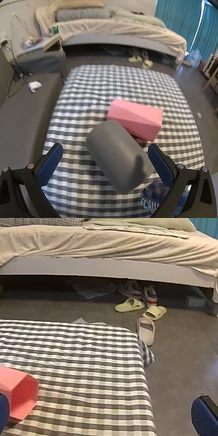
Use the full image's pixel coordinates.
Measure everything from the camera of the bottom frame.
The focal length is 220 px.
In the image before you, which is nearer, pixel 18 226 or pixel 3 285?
pixel 18 226

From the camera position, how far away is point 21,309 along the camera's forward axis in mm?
1567

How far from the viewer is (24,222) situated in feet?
4.80

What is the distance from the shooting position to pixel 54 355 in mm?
395

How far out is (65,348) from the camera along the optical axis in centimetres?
41.3

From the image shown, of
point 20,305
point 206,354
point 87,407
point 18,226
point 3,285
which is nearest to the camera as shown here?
point 87,407

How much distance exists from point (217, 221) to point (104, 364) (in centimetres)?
321.3

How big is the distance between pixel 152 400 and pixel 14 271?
1.28 m

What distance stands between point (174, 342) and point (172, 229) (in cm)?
113.4

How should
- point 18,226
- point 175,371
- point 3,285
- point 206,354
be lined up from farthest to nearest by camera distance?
1. point 3,285
2. point 18,226
3. point 206,354
4. point 175,371

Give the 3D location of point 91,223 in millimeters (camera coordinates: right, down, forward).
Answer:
(-141, -859, 1675)

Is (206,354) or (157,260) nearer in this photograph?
(206,354)

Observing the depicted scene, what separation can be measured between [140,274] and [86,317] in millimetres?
494

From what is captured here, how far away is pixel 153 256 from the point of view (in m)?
1.46

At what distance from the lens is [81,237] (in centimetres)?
141.4

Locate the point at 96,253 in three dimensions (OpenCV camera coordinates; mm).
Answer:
(-82, -507, 1447)

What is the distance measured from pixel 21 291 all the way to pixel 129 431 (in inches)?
70.96

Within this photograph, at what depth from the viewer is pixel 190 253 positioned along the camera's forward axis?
143.5 centimetres

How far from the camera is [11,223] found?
57.59 inches

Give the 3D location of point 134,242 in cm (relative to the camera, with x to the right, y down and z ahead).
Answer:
(17.8, -58.7, 142.7)

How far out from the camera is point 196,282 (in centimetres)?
153.7

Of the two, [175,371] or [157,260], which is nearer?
[175,371]

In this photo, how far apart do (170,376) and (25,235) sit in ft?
4.39
